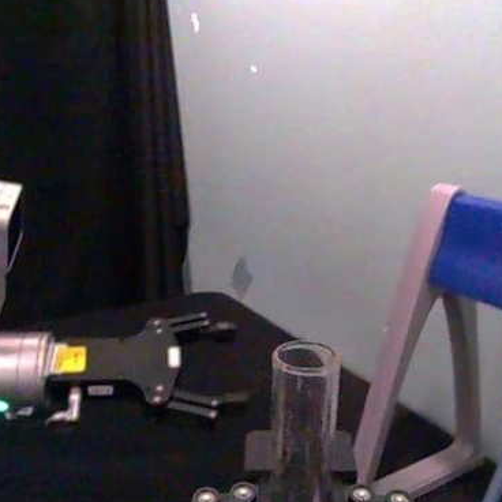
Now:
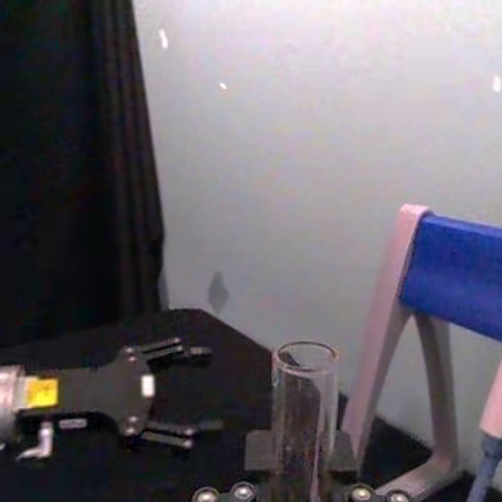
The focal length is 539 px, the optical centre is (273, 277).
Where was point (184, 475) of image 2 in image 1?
[209, 445]
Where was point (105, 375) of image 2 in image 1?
[133, 346]
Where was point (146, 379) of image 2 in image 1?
[173, 351]
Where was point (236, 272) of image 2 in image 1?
[261, 256]
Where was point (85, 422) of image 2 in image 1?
[112, 389]
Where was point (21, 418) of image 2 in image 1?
[50, 382]
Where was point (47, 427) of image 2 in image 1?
[75, 392]
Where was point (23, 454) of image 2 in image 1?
[53, 417]
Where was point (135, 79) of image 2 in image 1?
[166, 63]
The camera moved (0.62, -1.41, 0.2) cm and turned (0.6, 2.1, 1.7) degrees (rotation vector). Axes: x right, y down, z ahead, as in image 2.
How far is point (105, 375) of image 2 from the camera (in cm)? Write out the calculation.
Same point in image 1: (133, 346)
Lens distortion: small
Corrected for the turn = (133, 346) rotated by (-0.6, -2.1, -1.7) degrees = (114, 357)
Parallax in y = 357 - 375 = -18 px
Pixels from centre = 357 - 277 = 80 px
Depth = (focal length * move down - pixels from centre * move ahead) / parallax = (539 * (-1.41) - 80 * 0.2) / (-18) = (-759.99 - 16) / (-18) = -775.99 / (-18) = 43.1 cm
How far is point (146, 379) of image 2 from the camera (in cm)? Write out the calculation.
Same point in image 1: (173, 351)
Lens distortion: small
Corrected for the turn = (173, 351) rotated by (-0.6, -2.1, -1.7) degrees = (155, 361)
Parallax in y = 361 - 379 = -18 px
Pixels from centre = 361 - 277 = 84 px
Depth = (focal length * move down - pixels from centre * move ahead) / parallax = (539 * (-1.41) - 84 * 0.2) / (-18) = (-759.99 - 16.8) / (-18) = -776.79 / (-18) = 43.2 cm
